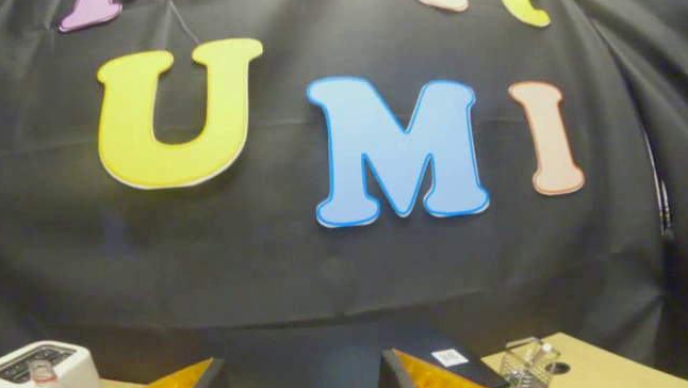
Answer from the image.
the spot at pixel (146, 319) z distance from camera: 52cm.
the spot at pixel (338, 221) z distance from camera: 60cm.
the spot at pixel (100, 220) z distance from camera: 51cm.
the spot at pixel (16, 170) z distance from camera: 47cm.
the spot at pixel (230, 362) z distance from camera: 34cm.
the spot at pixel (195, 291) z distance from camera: 54cm.
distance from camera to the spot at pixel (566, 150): 73cm.
